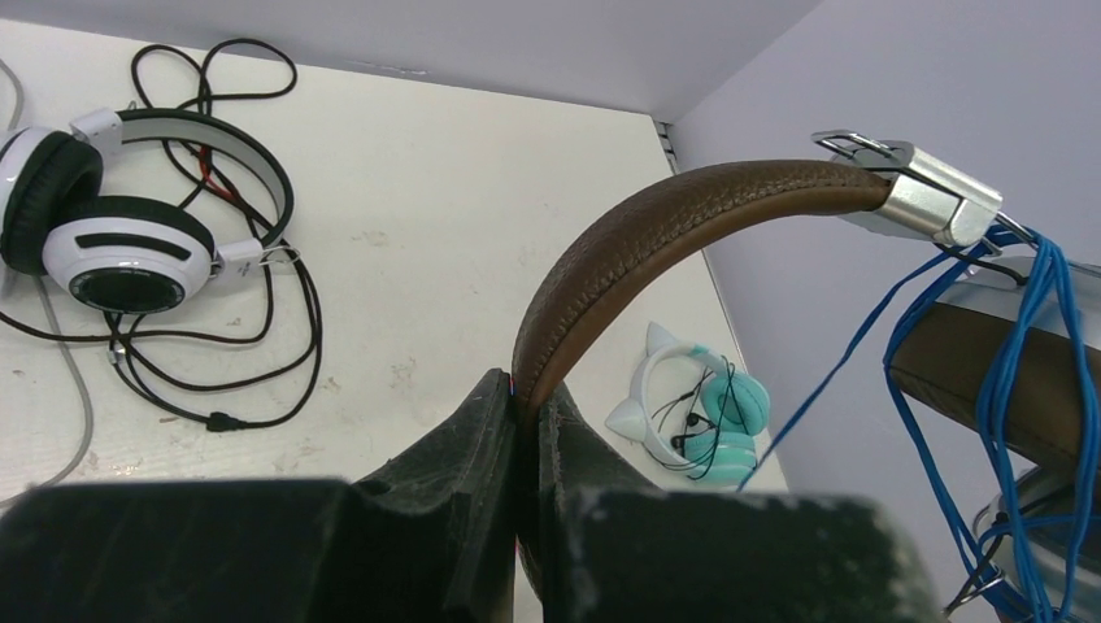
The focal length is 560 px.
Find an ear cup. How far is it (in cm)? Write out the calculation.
Location: (743, 405)
Edge pixels: (703, 386), (768, 412)
Size in pixels = √((768 − 703)² + (412 − 386)²) = 70 px
Real size ≈ 8.6 cm
Depth = focal length × real size / size in pixels = 560 × 8.6 / 70 = 68.8 cm
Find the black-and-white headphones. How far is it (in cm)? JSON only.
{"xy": [123, 249], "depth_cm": 36.9}
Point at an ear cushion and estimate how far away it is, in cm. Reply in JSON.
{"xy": [116, 207], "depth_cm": 36.9}
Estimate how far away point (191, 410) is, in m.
0.439
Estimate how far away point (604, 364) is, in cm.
69.1
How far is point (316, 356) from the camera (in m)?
0.505
